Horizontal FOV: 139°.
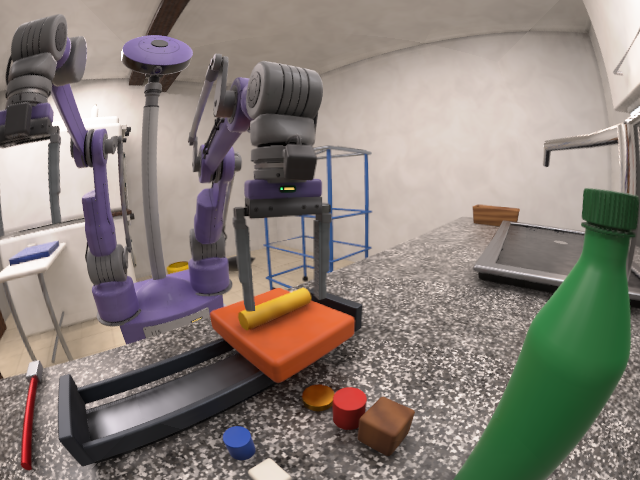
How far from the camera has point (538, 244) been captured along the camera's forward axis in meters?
0.863

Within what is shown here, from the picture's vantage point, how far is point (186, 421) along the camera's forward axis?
0.217 metres

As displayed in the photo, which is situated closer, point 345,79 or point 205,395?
point 205,395

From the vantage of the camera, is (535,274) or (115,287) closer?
(535,274)

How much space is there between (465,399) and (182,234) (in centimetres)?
418.5

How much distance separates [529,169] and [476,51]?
146.5 cm

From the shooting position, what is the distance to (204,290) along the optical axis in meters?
0.828

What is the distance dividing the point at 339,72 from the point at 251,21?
1741 mm

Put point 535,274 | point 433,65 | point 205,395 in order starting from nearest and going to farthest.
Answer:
point 205,395 < point 535,274 < point 433,65

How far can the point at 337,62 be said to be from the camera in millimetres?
3221

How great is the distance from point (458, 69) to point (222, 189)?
3.078 m

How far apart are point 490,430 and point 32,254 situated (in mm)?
2357

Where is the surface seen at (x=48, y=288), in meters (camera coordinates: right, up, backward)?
(-2.649, -0.473, -1.547)

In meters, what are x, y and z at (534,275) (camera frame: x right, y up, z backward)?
(0.545, -0.090, -0.508)

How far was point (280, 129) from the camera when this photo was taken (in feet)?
0.798

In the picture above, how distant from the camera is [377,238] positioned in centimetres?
355.7

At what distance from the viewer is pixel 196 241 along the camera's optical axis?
30.87 inches

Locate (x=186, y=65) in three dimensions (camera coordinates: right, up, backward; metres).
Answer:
(-0.423, 0.552, -0.629)

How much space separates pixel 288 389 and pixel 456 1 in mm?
3011

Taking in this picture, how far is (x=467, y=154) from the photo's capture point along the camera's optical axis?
8.196 ft

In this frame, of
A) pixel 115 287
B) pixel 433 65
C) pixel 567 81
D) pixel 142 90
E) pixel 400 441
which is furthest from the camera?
pixel 142 90

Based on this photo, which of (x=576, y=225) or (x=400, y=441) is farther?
(x=576, y=225)

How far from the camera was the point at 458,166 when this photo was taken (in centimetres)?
260.3
